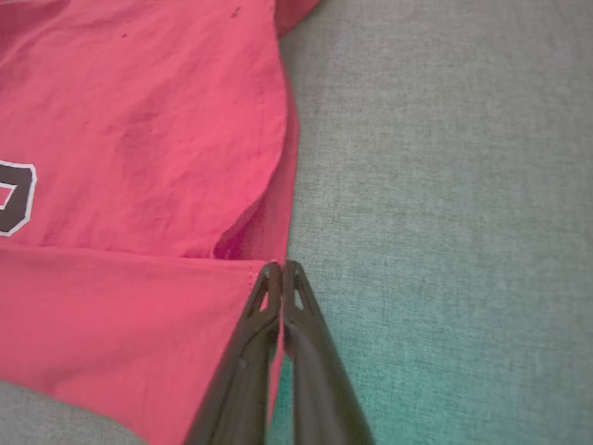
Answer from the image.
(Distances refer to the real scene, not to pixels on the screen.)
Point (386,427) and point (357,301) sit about 5 cm from each other.
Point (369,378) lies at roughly 12 cm from the camera.
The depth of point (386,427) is 11 cm.
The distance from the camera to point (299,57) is 16 cm.
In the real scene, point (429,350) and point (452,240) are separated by 4 cm, point to point.
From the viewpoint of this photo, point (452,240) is 13 cm away.
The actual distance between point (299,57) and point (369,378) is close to 16 cm.
